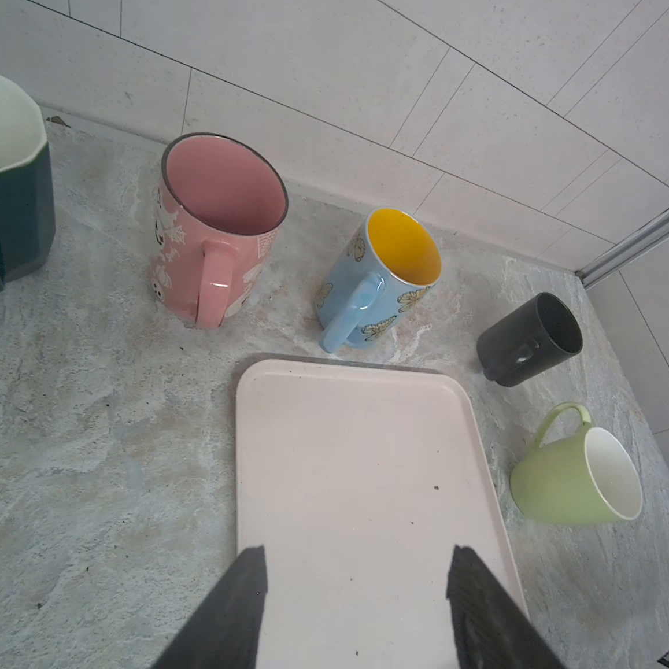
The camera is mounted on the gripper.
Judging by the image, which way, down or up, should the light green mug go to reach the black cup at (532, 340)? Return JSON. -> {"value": "up"}
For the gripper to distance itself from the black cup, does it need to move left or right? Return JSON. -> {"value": "left"}
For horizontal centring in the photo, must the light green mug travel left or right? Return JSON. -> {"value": "left"}
